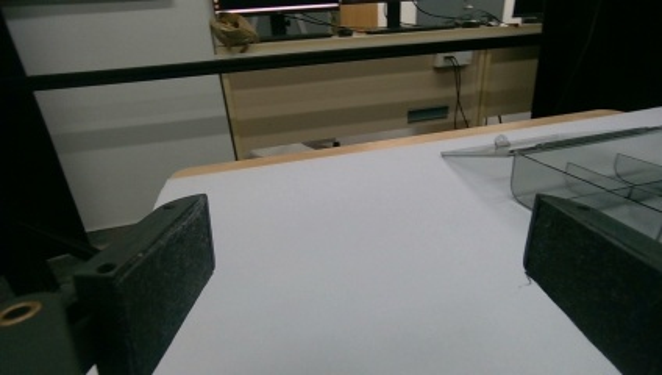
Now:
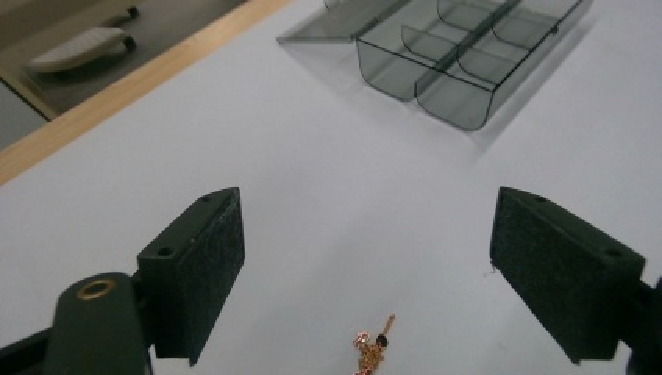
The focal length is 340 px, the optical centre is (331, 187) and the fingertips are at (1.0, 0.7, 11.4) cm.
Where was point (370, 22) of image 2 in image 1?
[534, 147]
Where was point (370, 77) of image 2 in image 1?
[519, 194]
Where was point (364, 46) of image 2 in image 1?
[523, 159]
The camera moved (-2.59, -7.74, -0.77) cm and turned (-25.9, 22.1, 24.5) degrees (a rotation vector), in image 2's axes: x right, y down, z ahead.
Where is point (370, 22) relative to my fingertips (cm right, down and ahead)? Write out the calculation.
Same point in image 1: (534, 147)
Lens distortion: small
Without the rotation = (534, 147) rotated by (25.9, -22.1, -24.5) degrees = (339, -74)
Shift in y = -74 - 22 = -96 px
Pixels from centre = -74 - 187 = -261 px
Depth = (focal length * move down - pixels from centre * move ahead) / shift = (340 * (-7.74) - (-261) * (-0.77)) / (-96) = (-2631.6 - 200.97) / (-96) = -2832.57 / (-96) = 29.5 cm
Right of the camera = (x - centre x) * depth / focal length = (370 - 331) * 29.5 / 340 = 3.4 cm
Down from the camera = (y - centre y) * depth / focal length = (22 - 187) * 29.5 / 340 = -14.3 cm
From the fingertips = (right, down, depth) - fingertips = (3.4, -14.3, 29.5) - (1.0, 0.7, 11.4) = (2.4, -15.0, 18.1) cm
Between the fingers? no
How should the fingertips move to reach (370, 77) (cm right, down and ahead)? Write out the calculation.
Same point in image 1: (519, 194)
Lens distortion: small
Without the rotation = (519, 194) rotated by (25.9, -22.1, -24.5) degrees = (340, -13)
Shift in y = -13 - 77 = -90 px
Pixels from centre = -13 - 187 = -200 px
Depth = (focal length * move down - pixels from centre * move ahead) / shift = (340 * (-7.74) - (-200) * (-0.77)) / (-90) = (-2631.6 - 154) / (-90) = -2785.6 / (-90) = 31.0 cm
Right of the camera = (x - centre x) * depth / focal length = (370 - 331) * 31.0 / 340 = 3.6 cm
Down from the camera = (y - centre y) * depth / focal length = (77 - 187) * 31.0 / 340 = -10.0 cm
From the fingertips = (right, down, depth) - fingertips = (3.6, -10.0, 31.0) - (1.0, 0.7, 11.4) = (2.6, -10.7, 19.6) cm
Between the fingers? no
